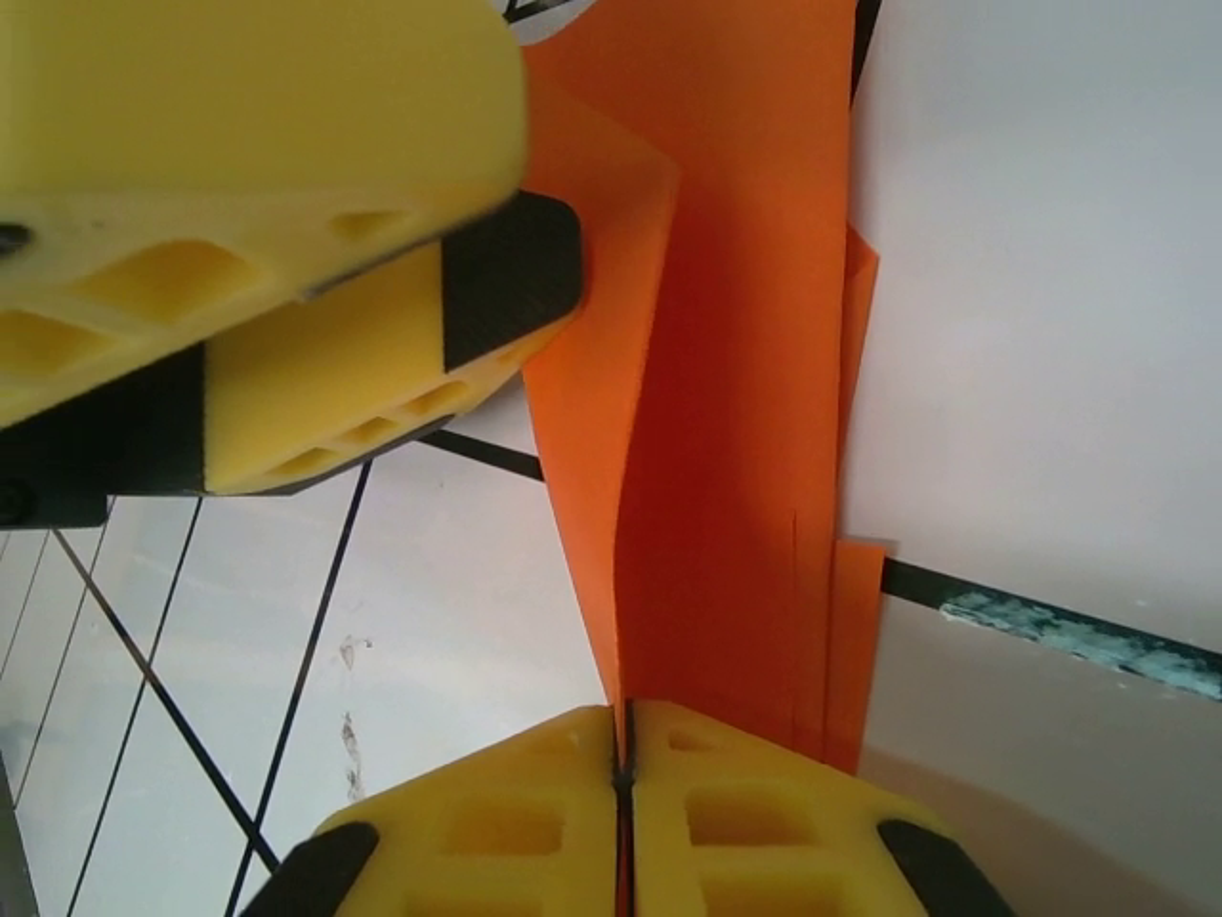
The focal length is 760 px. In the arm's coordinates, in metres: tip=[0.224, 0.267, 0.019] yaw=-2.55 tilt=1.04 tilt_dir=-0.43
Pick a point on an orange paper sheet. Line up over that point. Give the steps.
Orange paper sheet: at (690, 402)
Spot straight below the gripper: (687, 745)
Offset right in the picture ≈ 0.007 m
Offset up in the picture ≈ 0.047 m
Picture right, in the arm's axes = (cos(yaw), sin(yaw)) = (cos(-2.55), sin(-2.55)) = (-0.830, -0.558)
Picture up, in the arm's axes = (-sin(yaw), cos(yaw)) = (0.558, -0.830)
Move = offset right × picture right + offset up × picture up = 0.007 × (-0.830, -0.558) + 0.047 × (0.558, -0.830) = (0.020, -0.043) m
New position = tip + move = (0.224, 0.267) + (0.020, -0.043) = (0.244, 0.224) m
Distance to move = √(0.020² + (-0.043)²) = 0.047 m
Lined up already (within 0.02 m)? 0.047 ≥ 0.02, so no
